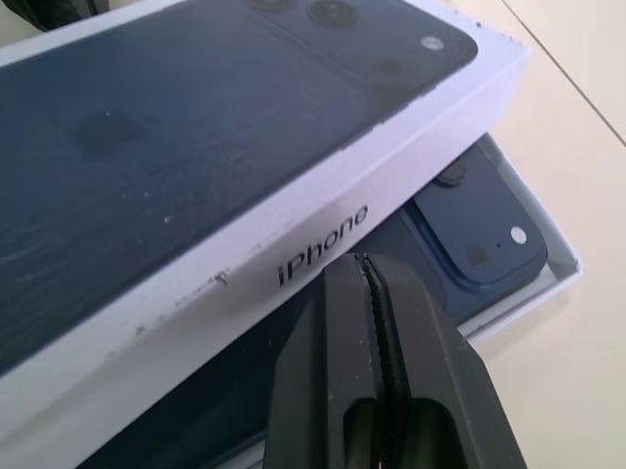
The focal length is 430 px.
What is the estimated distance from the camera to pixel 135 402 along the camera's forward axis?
0.085m

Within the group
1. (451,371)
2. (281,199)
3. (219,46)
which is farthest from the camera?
(219,46)

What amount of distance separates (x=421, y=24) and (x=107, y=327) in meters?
0.121

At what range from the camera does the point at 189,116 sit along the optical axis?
0.331ft

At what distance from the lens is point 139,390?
0.083 m

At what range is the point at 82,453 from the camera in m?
0.085

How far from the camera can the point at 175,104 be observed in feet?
0.340

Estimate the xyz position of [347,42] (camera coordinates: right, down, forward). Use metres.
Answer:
(0.010, -0.056, 0.125)

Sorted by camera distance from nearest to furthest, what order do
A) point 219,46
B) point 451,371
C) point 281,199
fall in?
point 451,371 < point 281,199 < point 219,46

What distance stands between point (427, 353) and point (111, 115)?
0.086 metres

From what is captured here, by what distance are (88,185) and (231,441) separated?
0.201 ft

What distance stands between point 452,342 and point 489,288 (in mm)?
70

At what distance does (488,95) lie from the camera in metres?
0.119

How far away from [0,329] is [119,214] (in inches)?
1.08

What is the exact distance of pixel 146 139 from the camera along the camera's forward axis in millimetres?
96

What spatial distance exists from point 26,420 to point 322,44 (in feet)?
0.369

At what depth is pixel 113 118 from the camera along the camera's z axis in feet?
0.327

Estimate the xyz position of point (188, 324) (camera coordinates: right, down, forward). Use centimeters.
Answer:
(-2.3, 1.7, 8.1)

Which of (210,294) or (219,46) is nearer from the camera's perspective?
(210,294)

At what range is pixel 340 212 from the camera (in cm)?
9.5

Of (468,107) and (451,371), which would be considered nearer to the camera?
(451,371)

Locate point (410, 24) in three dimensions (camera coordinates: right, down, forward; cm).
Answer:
(3.0, -6.5, 13.2)
